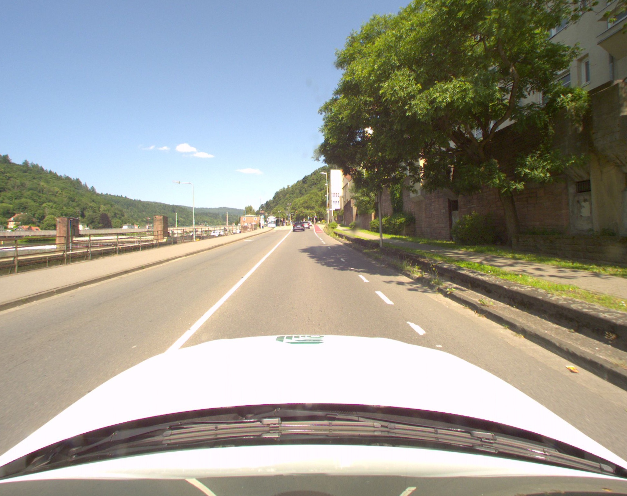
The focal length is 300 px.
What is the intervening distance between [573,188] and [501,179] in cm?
201

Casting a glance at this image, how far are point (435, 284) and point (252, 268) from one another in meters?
5.65

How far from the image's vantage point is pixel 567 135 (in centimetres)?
904

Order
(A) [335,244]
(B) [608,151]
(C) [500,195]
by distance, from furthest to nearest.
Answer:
(A) [335,244] → (C) [500,195] → (B) [608,151]

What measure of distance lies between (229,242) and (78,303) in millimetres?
18396

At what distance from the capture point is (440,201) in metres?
18.2

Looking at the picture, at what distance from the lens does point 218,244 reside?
73.6 feet

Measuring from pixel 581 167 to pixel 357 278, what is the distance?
7677mm

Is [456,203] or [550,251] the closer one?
[550,251]

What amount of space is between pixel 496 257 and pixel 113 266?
13.0 metres

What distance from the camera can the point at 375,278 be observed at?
8.01 metres

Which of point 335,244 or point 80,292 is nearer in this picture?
point 80,292

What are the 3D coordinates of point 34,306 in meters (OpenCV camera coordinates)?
(-6.13, 1.26, 6.28)

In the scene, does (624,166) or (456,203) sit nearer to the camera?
(624,166)

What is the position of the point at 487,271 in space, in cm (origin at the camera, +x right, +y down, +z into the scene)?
(348, 44, 626)

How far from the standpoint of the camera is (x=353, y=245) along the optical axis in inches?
679

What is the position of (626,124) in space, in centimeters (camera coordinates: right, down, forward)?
(778, -307, 765)

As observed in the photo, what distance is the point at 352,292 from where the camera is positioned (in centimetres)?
649

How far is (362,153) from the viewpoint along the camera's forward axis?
1058cm

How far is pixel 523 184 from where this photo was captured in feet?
37.8

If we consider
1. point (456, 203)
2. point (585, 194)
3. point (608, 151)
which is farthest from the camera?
point (456, 203)

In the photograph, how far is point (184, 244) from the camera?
850 inches

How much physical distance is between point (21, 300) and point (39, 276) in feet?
10.2
